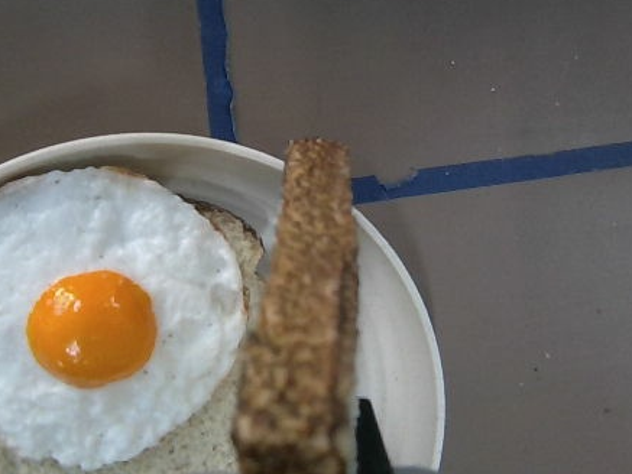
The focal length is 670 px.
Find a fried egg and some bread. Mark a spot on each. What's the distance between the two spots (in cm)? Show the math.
Fried egg: at (88, 305), depth ≈ 19.2 cm
Bread: at (294, 421), depth ≈ 10.1 cm
Difference in the image plane ≈ 5.7 cm
Depth difference = 19.2 − 10.1 = 9.1 cm
Straight-line distance = √(difference in the image plane² + depth difference²) = √(5.7² + 9.1²) = 10.7 cm
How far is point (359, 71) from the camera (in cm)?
23.9
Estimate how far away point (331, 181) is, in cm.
16.3
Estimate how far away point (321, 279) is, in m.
0.126
